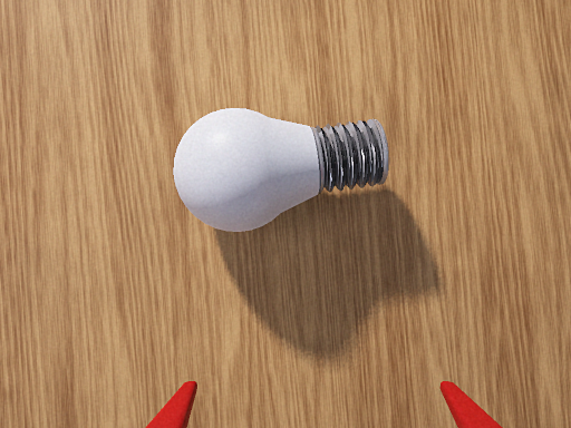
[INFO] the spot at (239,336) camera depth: 19.8 centimeters
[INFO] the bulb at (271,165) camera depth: 16.0 centimeters
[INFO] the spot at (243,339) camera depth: 19.8 centimeters
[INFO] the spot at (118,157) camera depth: 19.7 centimeters
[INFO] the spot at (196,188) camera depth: 16.0 centimeters
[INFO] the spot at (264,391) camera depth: 19.8 centimeters
